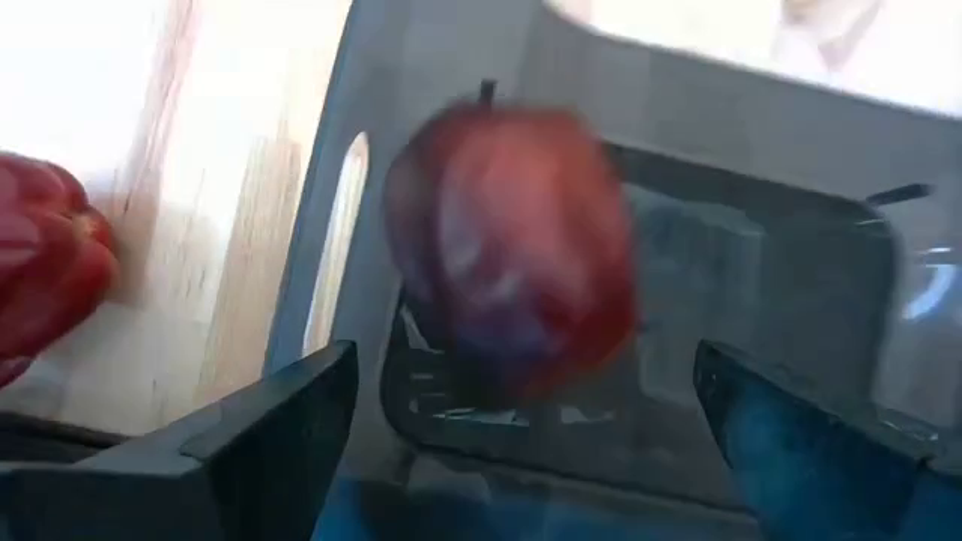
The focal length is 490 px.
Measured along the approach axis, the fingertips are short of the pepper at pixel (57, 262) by 0.04 metres.
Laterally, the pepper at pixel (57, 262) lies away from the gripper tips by 0.14 metres left.
